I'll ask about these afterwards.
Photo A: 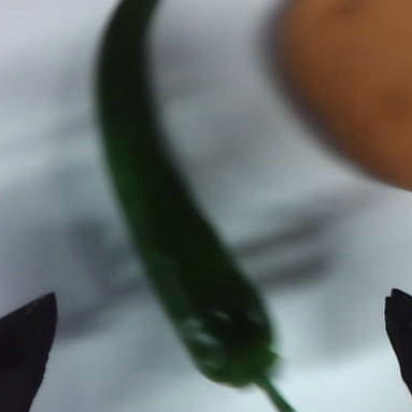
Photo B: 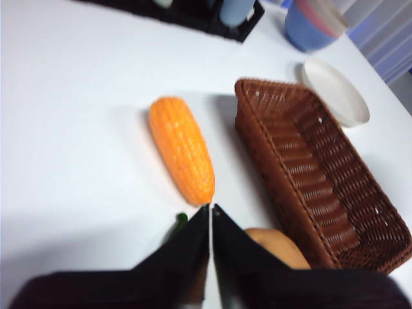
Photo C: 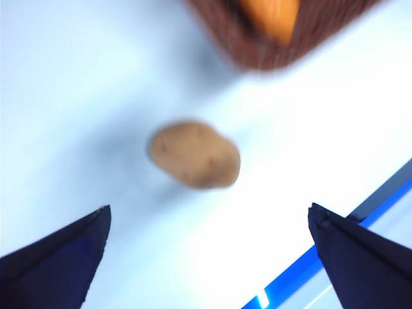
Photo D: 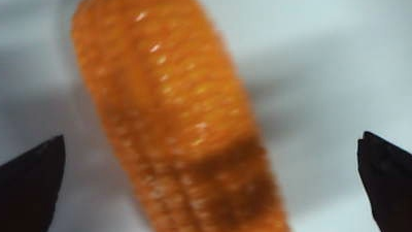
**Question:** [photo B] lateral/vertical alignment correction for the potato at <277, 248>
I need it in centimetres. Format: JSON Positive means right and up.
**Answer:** {"right_cm": 6.3, "up_cm": -10.8}

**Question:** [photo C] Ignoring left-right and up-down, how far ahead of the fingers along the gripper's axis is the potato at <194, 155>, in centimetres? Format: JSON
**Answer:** {"result_cm": 12.8}

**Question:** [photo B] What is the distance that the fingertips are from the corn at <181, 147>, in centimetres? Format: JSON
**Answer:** {"result_cm": 18.8}

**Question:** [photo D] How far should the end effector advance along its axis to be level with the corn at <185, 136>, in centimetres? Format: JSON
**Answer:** {"result_cm": 2.0}

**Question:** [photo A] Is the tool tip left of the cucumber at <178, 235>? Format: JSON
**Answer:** {"result": false}

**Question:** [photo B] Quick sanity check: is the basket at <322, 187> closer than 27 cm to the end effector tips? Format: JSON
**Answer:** {"result": false}

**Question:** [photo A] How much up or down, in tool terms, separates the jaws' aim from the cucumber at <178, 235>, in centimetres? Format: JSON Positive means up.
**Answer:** {"up_cm": 0.7}

